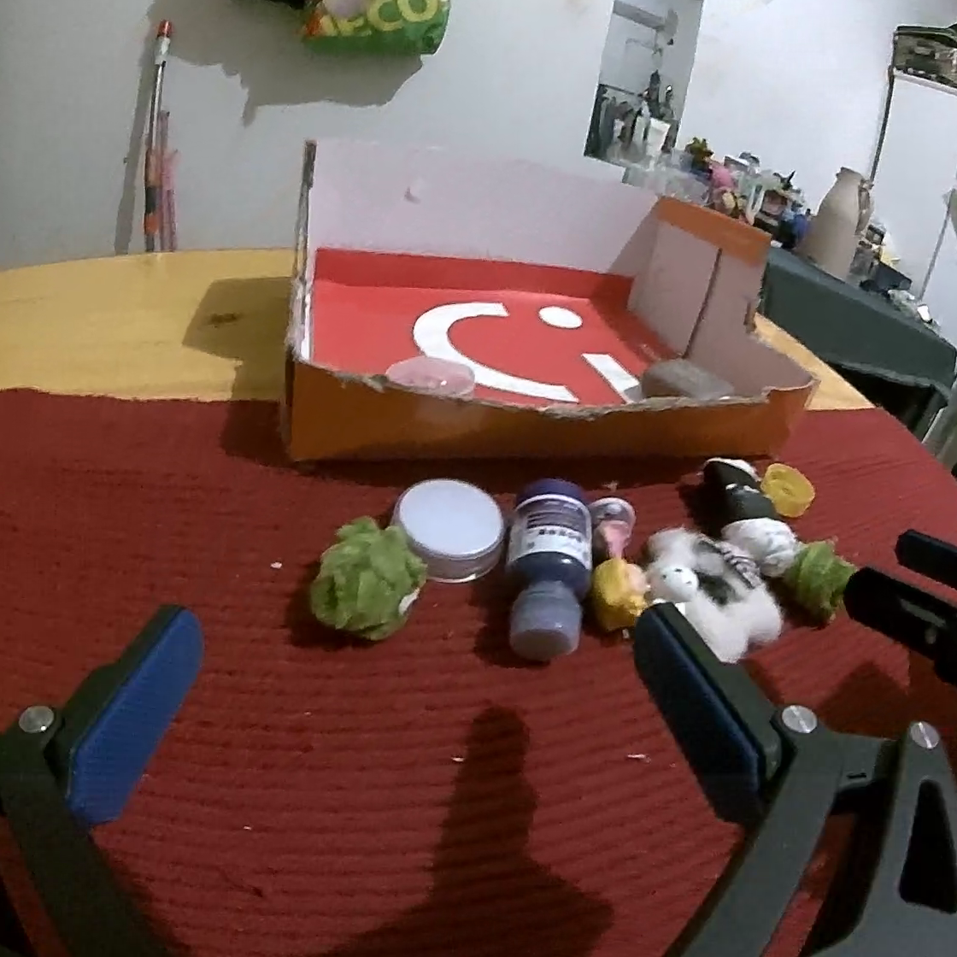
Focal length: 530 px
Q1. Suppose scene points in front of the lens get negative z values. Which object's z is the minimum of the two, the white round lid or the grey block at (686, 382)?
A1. the grey block

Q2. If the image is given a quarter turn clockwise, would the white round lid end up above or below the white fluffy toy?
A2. above

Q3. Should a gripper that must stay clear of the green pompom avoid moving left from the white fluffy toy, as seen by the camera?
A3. yes

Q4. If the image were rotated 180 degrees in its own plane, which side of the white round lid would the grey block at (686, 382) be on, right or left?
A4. left

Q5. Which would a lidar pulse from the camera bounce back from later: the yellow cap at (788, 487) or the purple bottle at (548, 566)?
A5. the yellow cap

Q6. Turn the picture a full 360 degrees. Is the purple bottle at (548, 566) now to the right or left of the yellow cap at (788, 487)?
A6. left

